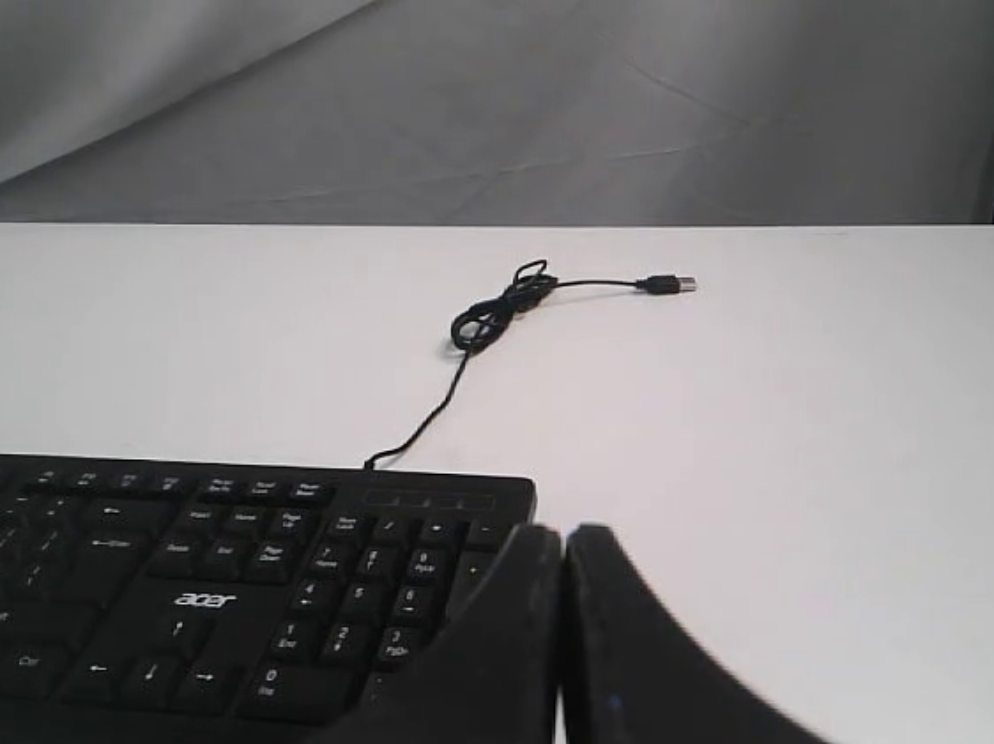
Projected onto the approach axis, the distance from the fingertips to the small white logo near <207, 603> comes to 6.1 in.
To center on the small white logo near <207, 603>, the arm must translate left.
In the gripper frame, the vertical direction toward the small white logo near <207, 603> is down.
